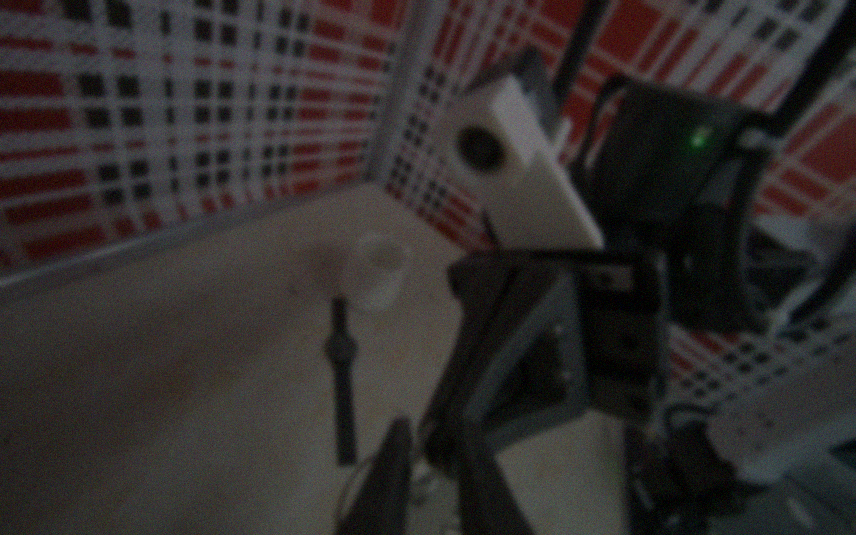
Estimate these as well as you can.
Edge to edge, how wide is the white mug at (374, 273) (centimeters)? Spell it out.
Nine centimetres
